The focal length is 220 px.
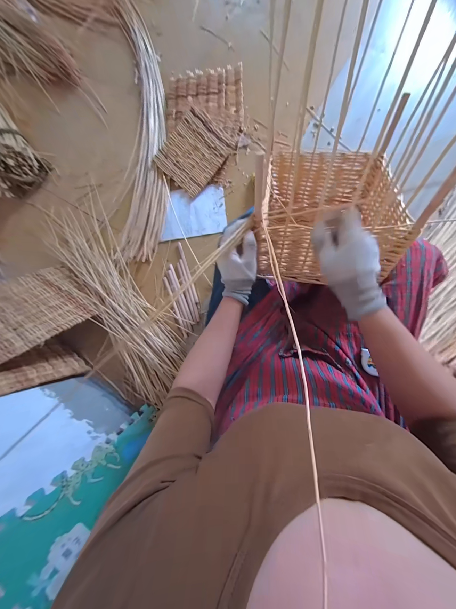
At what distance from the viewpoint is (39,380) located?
0.718 metres

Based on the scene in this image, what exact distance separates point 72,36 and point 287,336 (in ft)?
5.555

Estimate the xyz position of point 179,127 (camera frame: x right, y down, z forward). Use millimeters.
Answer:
(-202, -739, 912)

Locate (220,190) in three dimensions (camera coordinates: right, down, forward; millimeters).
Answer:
(-32, -481, 926)

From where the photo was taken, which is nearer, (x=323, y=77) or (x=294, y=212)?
(x=294, y=212)

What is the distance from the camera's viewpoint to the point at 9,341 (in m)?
0.677

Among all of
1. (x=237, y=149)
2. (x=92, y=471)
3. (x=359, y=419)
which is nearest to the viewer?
(x=359, y=419)

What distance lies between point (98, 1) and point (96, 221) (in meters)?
1.060

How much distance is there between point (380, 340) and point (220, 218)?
2.566 feet

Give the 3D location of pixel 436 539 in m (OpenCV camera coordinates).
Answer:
(0.149, 0.167, 0.156)

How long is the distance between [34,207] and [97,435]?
3.422 ft

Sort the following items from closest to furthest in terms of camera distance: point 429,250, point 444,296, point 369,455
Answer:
point 369,455, point 429,250, point 444,296

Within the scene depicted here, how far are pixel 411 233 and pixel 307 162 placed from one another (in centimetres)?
34.5

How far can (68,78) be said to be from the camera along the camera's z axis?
1034mm

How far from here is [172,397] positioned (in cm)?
36.0

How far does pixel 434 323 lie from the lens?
2.359 ft

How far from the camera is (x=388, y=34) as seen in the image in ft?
3.310

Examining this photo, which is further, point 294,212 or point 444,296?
point 444,296

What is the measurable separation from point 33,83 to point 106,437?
1631mm

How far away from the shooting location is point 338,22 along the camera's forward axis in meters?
0.991

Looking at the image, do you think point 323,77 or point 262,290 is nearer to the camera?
point 262,290

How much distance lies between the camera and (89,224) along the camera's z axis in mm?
958

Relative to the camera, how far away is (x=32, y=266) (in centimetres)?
105.5
